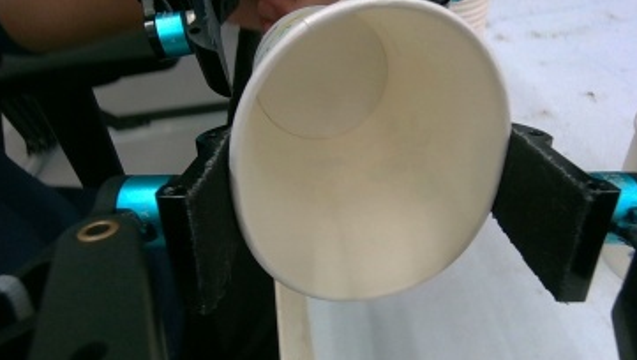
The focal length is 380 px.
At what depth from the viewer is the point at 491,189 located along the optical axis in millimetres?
95

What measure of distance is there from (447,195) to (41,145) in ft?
5.330

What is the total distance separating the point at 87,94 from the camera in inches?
16.86

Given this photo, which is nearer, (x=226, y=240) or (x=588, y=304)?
(x=226, y=240)

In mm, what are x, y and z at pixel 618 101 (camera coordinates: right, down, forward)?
(246, -64, 298)

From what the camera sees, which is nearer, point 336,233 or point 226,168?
point 226,168

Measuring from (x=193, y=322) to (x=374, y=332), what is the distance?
0.202 m

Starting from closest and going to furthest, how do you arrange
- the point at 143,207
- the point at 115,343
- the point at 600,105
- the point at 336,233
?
the point at 115,343, the point at 143,207, the point at 336,233, the point at 600,105

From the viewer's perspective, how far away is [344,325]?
198 mm

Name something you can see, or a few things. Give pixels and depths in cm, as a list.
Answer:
- cup (362, 177): 12.2 cm

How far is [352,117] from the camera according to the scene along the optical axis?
13.4 centimetres

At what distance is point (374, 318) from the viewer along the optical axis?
0.198 meters

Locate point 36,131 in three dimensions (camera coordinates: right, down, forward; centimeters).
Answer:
(-96.1, -16.7, 134.8)

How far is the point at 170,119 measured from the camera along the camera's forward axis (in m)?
1.449

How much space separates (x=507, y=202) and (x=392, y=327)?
123 mm

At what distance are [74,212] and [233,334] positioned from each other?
0.535 feet

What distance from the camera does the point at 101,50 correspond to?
0.382m

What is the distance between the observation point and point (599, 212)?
66 mm
